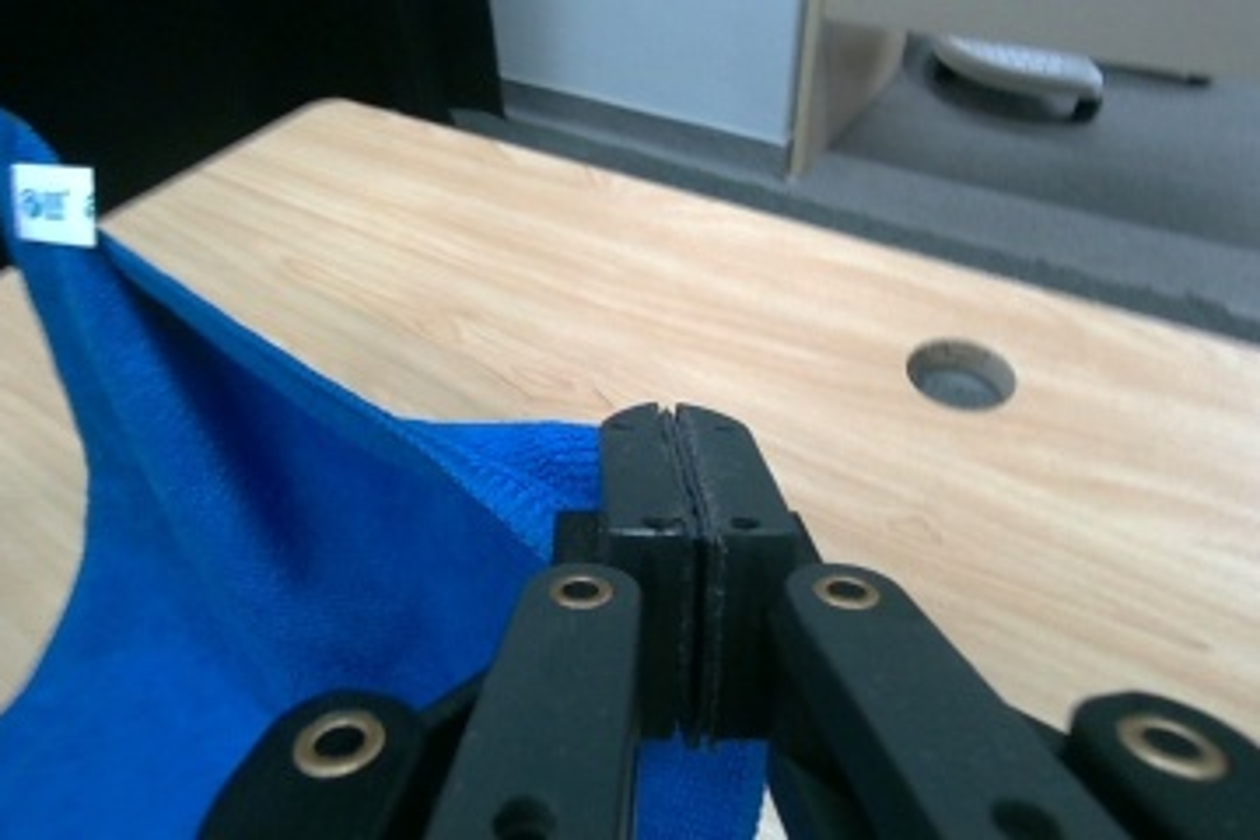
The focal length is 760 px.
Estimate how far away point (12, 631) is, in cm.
31.0
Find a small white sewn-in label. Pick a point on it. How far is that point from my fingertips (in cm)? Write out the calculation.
Where the fingertips would meet: at (660, 463), depth ≈ 11.2 cm
Small white sewn-in label: at (54, 190), depth ≈ 20.2 cm
Forward = object depth - fingertip depth = 20.2 - 11.2 = 9.0 cm
Right of the fingertips ≈ -15.5 cm
Down from the fingertips ≈ -6.8 cm
Distance = √(forward² + right² + down²) = √(9.0² + (-15.5)² + (-6.8)²) = 19.2 cm
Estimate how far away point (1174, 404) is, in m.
0.343
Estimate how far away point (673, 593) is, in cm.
8.0
